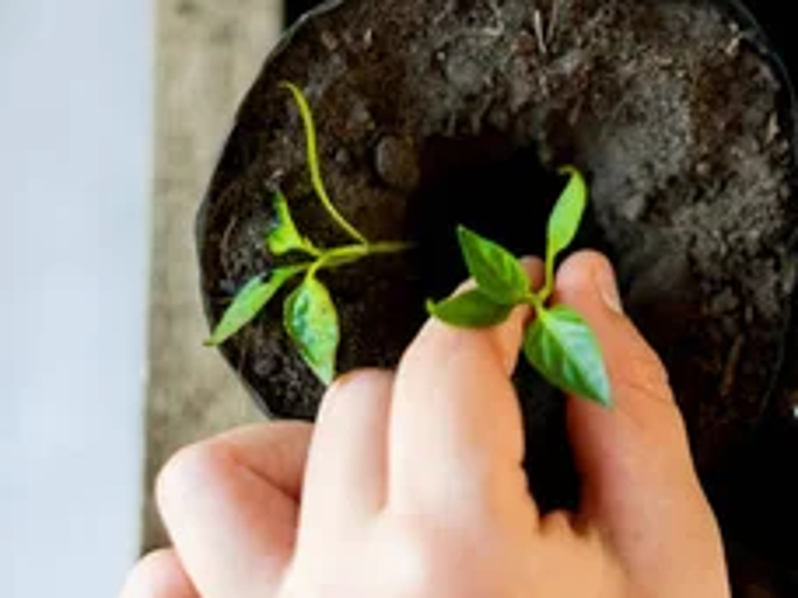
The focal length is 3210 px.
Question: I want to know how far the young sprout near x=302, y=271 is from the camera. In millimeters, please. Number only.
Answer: 501

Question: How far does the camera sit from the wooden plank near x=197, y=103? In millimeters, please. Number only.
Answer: 571

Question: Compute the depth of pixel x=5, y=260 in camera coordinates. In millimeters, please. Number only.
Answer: 684

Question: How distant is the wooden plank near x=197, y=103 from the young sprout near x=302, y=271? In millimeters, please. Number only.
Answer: 80

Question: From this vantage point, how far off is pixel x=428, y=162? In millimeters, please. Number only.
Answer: 520

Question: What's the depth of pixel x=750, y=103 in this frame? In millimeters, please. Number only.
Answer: 517

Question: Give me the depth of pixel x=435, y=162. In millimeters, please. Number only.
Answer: 521

